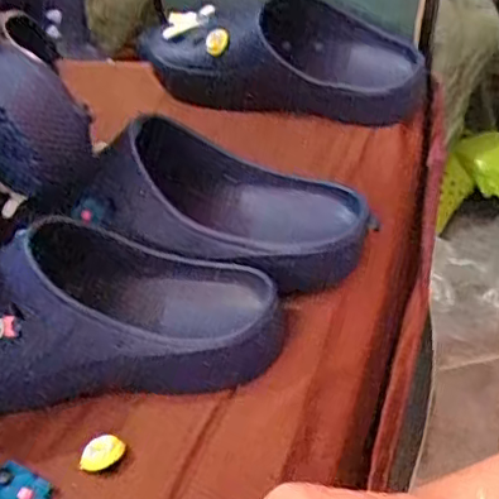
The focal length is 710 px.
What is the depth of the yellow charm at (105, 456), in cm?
40.7
